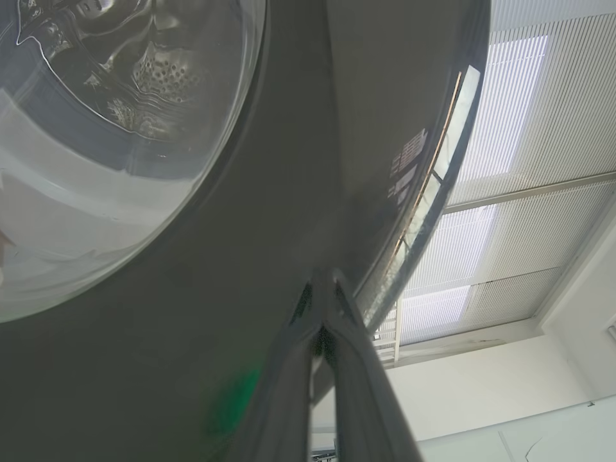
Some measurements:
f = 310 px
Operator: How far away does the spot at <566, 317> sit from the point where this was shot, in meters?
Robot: 2.364
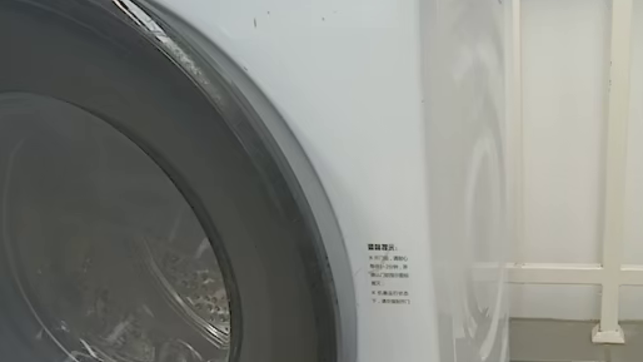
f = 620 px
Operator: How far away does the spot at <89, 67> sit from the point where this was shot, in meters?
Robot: 0.509
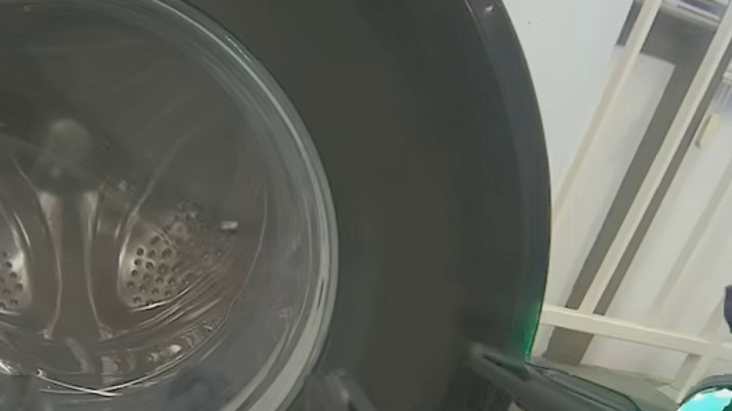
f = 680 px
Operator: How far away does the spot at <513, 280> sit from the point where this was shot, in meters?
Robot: 0.401
